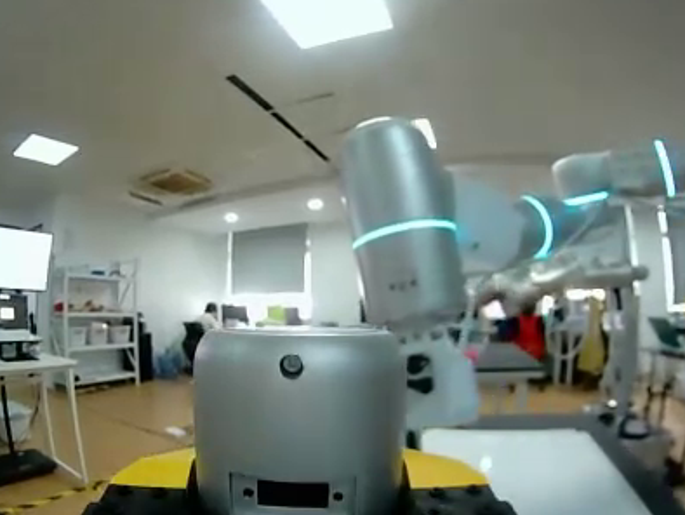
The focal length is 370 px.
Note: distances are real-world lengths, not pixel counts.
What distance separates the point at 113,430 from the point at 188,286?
11.034ft

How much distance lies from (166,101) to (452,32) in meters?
2.144

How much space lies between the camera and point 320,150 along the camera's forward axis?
366.6 cm

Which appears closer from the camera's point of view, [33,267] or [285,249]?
[33,267]

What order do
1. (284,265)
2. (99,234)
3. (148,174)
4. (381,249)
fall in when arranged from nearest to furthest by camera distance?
1. (381,249)
2. (148,174)
3. (99,234)
4. (284,265)

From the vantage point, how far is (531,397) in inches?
132.15

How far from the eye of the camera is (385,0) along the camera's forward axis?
170.4cm

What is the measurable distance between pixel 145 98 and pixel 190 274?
11.981ft

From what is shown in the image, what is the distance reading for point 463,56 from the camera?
2.163m

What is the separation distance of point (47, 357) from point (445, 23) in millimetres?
3023

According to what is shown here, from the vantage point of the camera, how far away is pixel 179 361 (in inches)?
200.36

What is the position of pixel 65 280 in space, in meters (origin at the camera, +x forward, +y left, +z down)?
(3.396, 3.201, 0.195)

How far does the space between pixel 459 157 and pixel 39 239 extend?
387.1cm

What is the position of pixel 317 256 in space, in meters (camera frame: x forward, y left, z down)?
(5.384, 0.366, -0.013)

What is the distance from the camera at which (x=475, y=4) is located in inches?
65.32

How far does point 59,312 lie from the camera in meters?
3.425

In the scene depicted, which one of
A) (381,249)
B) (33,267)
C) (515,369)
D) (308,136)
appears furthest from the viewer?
(308,136)

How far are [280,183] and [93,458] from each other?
3621 mm

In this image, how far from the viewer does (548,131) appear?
3.017 metres

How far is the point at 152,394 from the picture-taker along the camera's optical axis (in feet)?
12.089

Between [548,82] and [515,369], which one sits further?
[548,82]

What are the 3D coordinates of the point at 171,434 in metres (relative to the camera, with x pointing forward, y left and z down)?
(2.468, 1.356, 1.399)

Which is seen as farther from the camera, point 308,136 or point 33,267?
point 308,136
